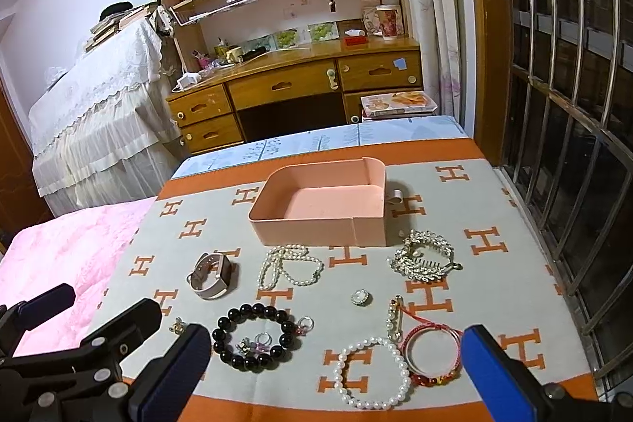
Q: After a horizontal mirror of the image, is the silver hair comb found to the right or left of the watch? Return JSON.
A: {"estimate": "left"}
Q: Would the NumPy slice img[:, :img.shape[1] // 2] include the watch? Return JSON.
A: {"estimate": "yes"}
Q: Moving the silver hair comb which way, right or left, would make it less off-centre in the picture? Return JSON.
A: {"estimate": "left"}
